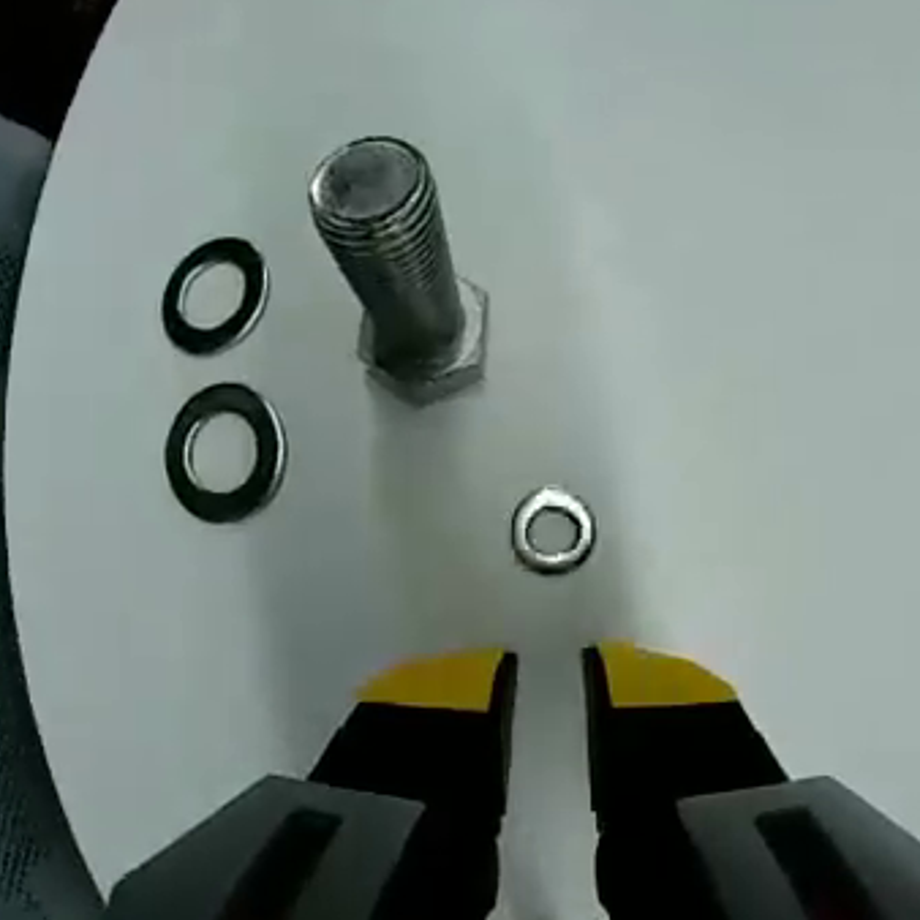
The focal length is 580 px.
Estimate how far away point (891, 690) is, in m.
0.123
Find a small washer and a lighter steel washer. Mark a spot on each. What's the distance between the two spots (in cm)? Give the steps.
Small washer: at (224, 398), depth ≈ 14.0 cm
Lighter steel washer: at (551, 499), depth ≈ 13.6 cm
Difference in the image plane ≈ 9.0 cm
Depth difference = 14.0 - 13.6 = 0.4 cm
Straight-line distance = √(difference in the image plane² + depth difference²) = √(9.0² + 0.4²) = 9.0 cm
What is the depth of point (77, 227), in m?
0.157
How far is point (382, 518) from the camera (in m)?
0.135
